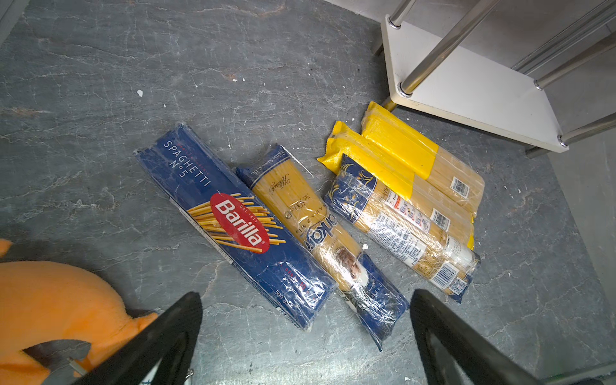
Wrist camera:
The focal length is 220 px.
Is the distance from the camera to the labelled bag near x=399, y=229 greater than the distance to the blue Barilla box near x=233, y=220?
yes
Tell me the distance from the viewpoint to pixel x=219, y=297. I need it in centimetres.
25.0 centimetres
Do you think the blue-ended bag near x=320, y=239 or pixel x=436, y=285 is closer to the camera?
the blue-ended bag near x=320, y=239
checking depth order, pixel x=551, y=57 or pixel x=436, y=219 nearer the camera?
pixel x=436, y=219
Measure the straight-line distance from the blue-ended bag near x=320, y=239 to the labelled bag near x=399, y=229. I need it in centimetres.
12.8 centimetres
